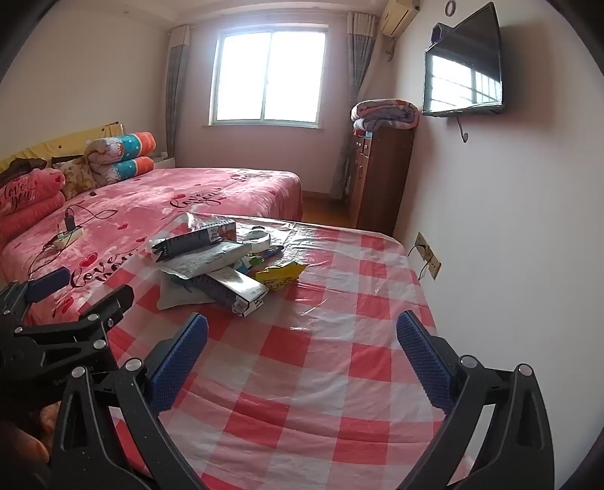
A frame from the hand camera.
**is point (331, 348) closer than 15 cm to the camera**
no

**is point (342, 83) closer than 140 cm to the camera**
no

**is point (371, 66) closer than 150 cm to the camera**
no

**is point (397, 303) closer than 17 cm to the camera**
no

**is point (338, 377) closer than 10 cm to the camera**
no

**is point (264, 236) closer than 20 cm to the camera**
no

